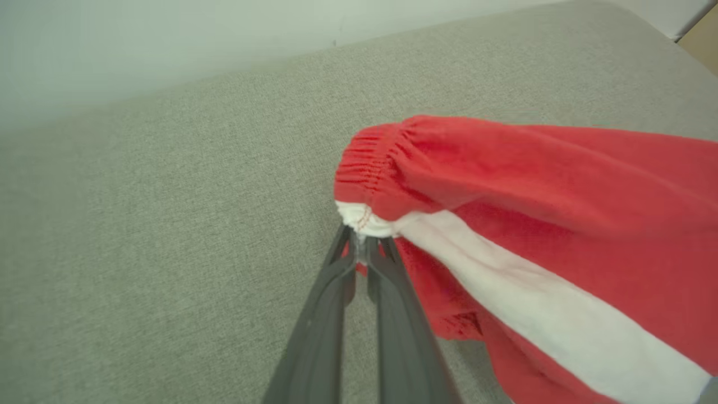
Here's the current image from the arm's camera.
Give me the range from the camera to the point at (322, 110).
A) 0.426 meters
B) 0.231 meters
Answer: B
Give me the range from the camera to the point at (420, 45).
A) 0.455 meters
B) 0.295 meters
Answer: B
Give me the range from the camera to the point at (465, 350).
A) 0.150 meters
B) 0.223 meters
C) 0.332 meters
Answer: A
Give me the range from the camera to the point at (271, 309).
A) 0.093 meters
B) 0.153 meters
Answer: B
